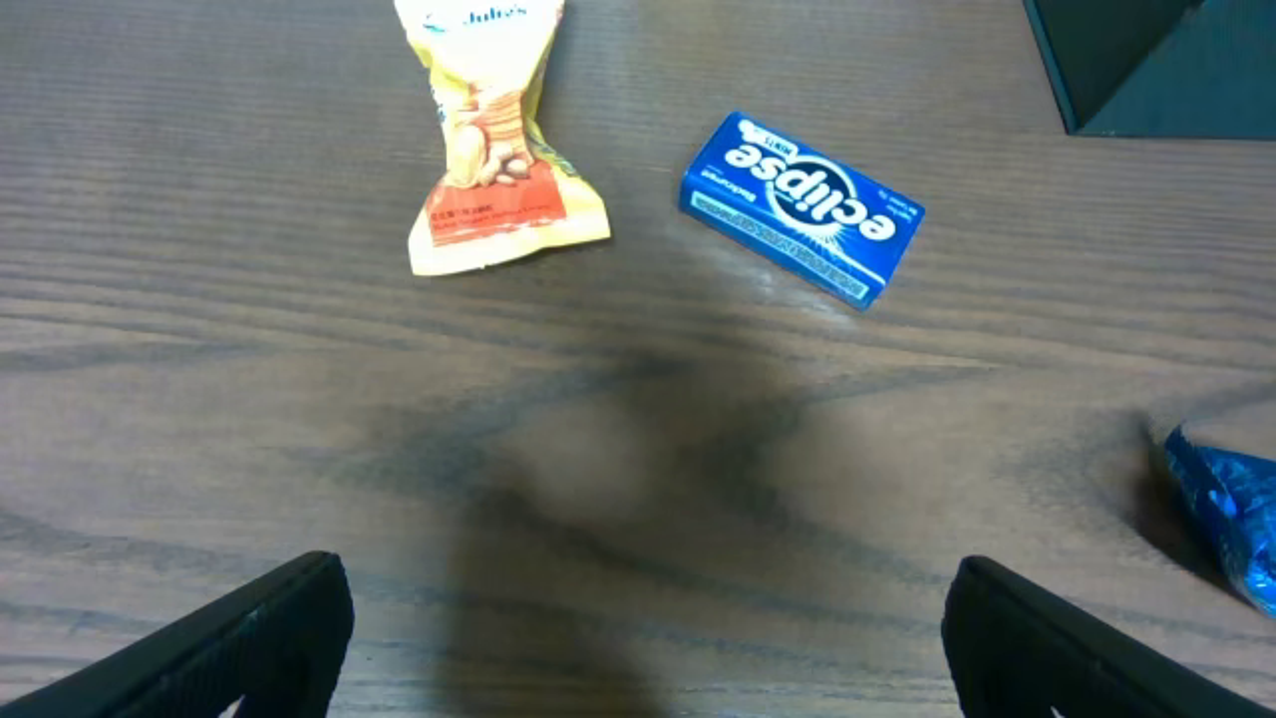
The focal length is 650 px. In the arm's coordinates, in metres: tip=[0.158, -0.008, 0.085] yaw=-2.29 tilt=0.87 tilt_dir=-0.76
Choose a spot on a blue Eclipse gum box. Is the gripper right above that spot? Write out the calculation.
Blue Eclipse gum box: pixel (802, 206)
Where the gripper would land: (622, 614)
Offset right in the image ≈ 0.056 m
Offset up in the image ≈ 0.126 m
Image right, in the arm's axes = (cos(yaw), sin(yaw)) = (cos(-2.29), sin(-2.29)) = (-0.659, -0.752)
Image up, in the arm's axes = (-sin(yaw), cos(yaw)) = (0.752, -0.659)
Move = offset right × image right + offset up × image up = 0.056 × (-0.659, -0.752) + 0.126 × (0.752, -0.659) = (0.058, -0.125) m
Goal = tip + move = (0.158, -0.008) + (0.058, -0.125) = (0.216, -0.133) m
Distance to move = √(0.058² + (-0.125)²) = 0.138 m
Lined up (within 0.02 m)? 0.138 ≥ 0.02, so no
